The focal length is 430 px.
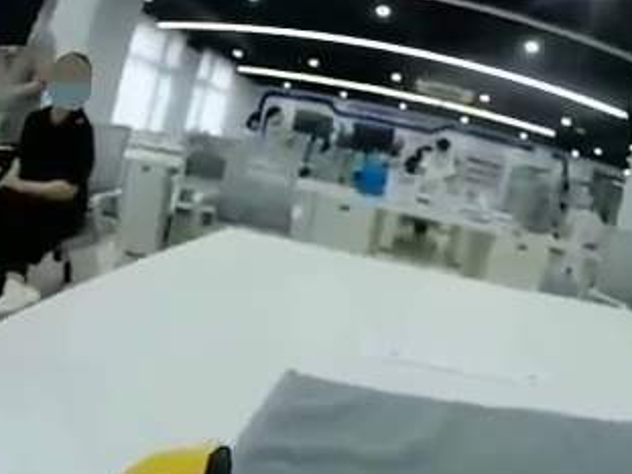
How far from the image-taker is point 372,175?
11.268 ft

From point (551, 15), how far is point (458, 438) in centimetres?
404.9

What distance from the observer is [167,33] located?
5.34 metres

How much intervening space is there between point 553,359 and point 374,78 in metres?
5.36

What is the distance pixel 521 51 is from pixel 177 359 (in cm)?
506.1

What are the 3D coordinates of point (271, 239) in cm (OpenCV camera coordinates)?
(-12.2, 0.4, 117.1)

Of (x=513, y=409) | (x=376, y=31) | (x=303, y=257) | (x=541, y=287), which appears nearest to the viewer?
(x=513, y=409)

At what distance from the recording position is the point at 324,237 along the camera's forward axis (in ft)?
8.97

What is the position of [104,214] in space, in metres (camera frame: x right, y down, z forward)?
(-1.055, -0.126, 1.935)

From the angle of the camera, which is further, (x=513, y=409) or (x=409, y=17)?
(x=409, y=17)

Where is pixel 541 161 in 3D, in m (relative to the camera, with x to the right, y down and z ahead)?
(2.845, -1.033, 4.960)

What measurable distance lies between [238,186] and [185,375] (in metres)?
2.10

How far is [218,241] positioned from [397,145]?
4.65m

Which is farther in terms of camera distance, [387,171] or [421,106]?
[421,106]

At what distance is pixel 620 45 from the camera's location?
3.10 metres

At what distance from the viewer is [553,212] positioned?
3250 millimetres

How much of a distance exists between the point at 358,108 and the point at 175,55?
2.88 m

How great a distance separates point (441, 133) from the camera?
17.223ft

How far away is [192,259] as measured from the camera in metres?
0.84

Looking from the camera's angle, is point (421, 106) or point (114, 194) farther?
point (421, 106)

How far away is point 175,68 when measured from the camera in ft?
19.25

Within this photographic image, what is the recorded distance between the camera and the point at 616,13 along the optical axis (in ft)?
8.59

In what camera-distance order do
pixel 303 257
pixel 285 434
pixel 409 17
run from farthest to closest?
pixel 409 17
pixel 303 257
pixel 285 434
